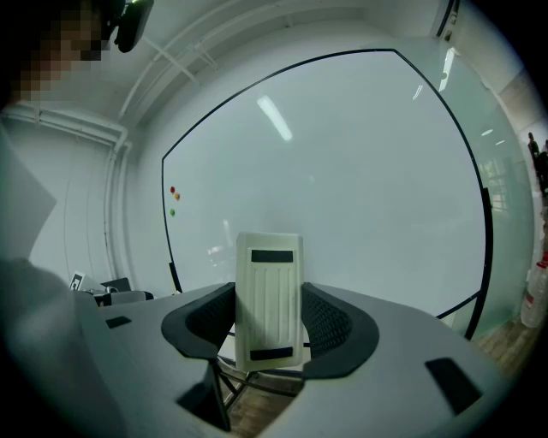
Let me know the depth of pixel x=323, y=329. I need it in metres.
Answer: I'd estimate 0.065 m.
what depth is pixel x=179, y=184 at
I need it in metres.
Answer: Somewhere near 0.478 m.
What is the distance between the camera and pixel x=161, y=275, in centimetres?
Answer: Close to 62.1 cm.
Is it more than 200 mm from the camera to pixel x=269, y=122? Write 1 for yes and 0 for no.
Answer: 1
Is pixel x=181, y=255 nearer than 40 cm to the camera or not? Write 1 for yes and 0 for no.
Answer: 0
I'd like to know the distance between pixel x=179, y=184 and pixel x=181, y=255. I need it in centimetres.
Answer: Best guess: 30.8 cm.
